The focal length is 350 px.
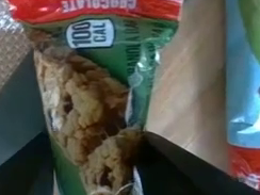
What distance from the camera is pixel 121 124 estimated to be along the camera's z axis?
0.269 feet

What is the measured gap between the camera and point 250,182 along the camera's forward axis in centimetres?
10.3

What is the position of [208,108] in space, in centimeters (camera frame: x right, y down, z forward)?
(2.1, 0.3, 10.4)

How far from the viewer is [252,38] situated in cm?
8.8

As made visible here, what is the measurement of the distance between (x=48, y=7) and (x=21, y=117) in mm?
35

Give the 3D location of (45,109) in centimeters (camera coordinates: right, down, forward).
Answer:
(-2.0, 0.3, 8.1)

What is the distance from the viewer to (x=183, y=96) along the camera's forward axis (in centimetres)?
10.1

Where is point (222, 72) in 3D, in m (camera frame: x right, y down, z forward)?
(0.025, -0.007, 0.101)

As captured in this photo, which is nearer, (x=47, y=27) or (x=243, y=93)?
(x=47, y=27)

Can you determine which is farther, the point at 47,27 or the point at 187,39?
the point at 187,39

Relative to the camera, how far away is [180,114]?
4.03 inches

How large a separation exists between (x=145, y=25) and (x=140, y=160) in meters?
0.041

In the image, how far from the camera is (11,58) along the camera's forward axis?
88 millimetres

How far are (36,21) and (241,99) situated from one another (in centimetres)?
5.6

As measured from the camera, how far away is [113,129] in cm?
8.2

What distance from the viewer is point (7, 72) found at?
0.291 ft

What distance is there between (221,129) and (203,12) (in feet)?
0.113

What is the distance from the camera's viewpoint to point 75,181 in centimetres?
8.5
